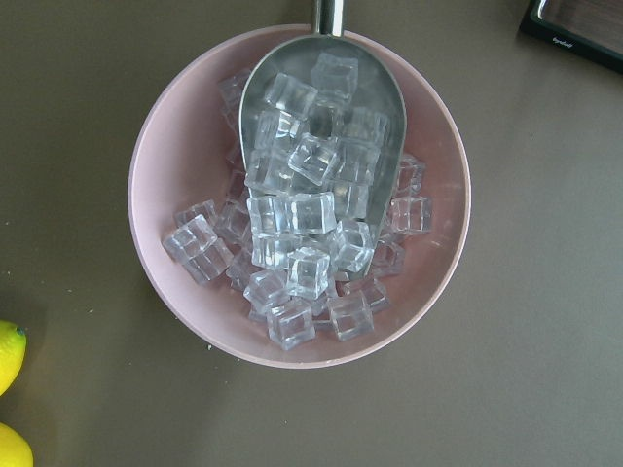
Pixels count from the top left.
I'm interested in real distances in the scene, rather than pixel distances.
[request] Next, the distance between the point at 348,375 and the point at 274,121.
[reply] 206 mm
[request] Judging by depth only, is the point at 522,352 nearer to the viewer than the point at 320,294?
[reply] no
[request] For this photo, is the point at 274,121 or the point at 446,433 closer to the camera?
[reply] the point at 274,121
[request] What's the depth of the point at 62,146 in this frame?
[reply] 362 mm
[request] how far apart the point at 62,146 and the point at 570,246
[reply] 414 mm
